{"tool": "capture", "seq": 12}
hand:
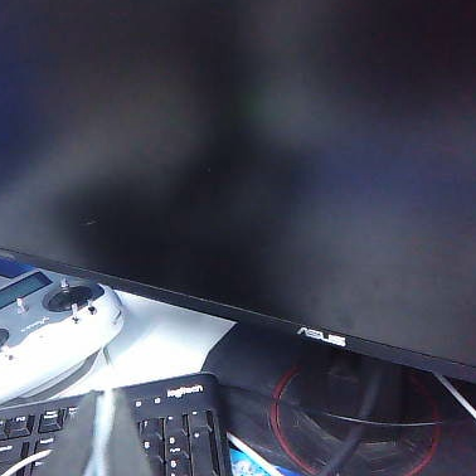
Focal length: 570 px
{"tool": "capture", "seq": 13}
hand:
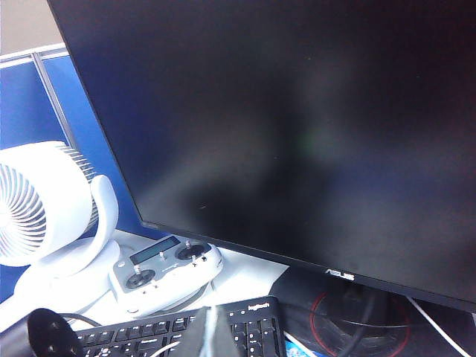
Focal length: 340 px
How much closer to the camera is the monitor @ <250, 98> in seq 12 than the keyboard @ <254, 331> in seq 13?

0.15 m

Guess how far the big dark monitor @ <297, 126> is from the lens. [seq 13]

about 0.28 m

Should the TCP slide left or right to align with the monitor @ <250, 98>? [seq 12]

right

